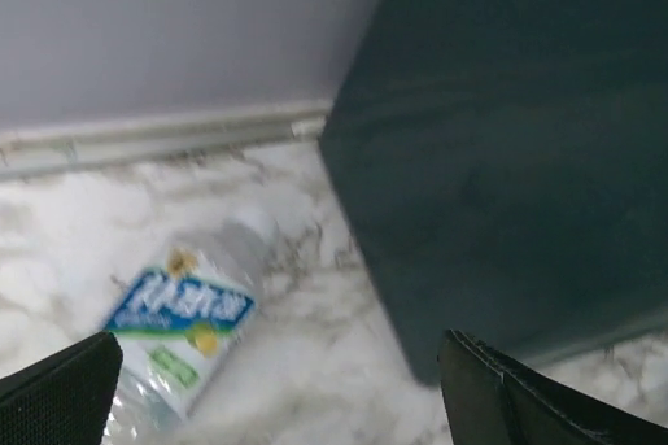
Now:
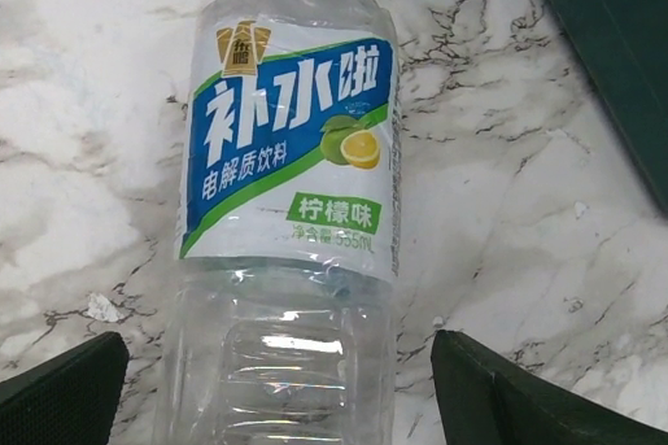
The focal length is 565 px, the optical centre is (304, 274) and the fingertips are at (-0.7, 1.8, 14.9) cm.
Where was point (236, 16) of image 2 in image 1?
[186, 245]
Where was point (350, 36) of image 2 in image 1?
[236, 287]
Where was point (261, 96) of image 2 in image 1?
[175, 293]
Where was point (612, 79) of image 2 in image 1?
[393, 294]
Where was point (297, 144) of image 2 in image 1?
[177, 325]
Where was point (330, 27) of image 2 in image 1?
[228, 278]
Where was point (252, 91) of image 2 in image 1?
[172, 288]
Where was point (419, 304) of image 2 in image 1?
[258, 424]
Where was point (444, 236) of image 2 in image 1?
[277, 383]
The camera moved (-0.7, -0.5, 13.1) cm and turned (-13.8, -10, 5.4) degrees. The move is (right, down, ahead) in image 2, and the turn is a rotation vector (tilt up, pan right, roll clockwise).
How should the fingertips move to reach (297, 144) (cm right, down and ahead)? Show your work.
Same point in image 1: (177, 325)
Lens distortion: small
With the camera's turn undone = (177, 325) rotated by (13.8, 10, -5.4) degrees = (276, 195)
Shift in y = 195 - 144 = 51 px
Pixels from centre = 195 - 274 = -79 px
Depth = (focal length * move down - pixels from centre * move ahead) / shift = (565 * (-0.5) - (-79) * 13.1) / 51 = (-282.5 - (-1034.9)) / 51 = 752.4 / 51 = 14.8 cm
Right of the camera = (x - centre x) * depth / focal length = (297 - 304) * 14.8 / 565 = -0.2 cm
Down from the camera = (y - centre y) * depth / focal length = (144 - 274) * 14.8 / 565 = -3.4 cm
Offset = (right, down, depth) - fingertips = (-0.2, -3.4, 14.8) - (-0.7, 1.8, 14.9) = (0.5, -5.2, -0.1) cm
Between the fingers? no
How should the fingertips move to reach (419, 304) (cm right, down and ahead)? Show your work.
Same point in image 1: (258, 424)
Lens distortion: small
With the camera's turn undone = (258, 424) rotated by (13.8, 10, -5.4) degrees = (365, 284)
Shift in x = 365 - 419 = -54 px
Pixels from centre = 365 - 304 = 61 px
Depth = (focal length * move right - pixels from centre * move ahead) / shift = (565 * (-0.7) - 61 * 13.1) / (-54) = (-395.5 - 799.1) / (-54) = -1194.6 / (-54) = 22.1 cm
Right of the camera = (x - centre x) * depth / focal length = (419 - 304) * 22.1 / 565 = 4.5 cm
Down from the camera = (y - centre y) * depth / focal length = (304 - 274) * 22.1 / 565 = 1.2 cm
Offset = (right, down, depth) - fingertips = (4.5, 1.2, 22.1) - (-0.7, 1.8, 14.9) = (5.2, -0.6, 7.2) cm
Between the fingers? no
